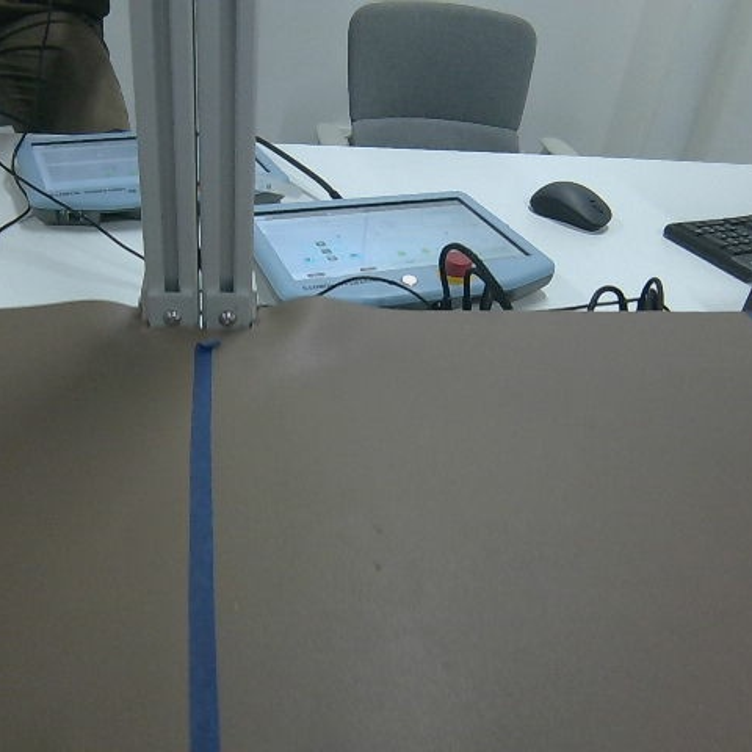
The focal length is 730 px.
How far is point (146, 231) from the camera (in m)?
0.41
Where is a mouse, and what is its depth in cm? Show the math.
Location: (572, 204)
Edges: (536, 192), (612, 216)
Size in the image = √((612 − 536)² + (216 − 192)²) = 80 px
True size ≈ 9.3 cm
Distance from the camera = focal length × true size / size in the image = 730 × 9.3 / 80 = 84.9 cm
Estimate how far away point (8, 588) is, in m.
0.28
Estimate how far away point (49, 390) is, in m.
0.37
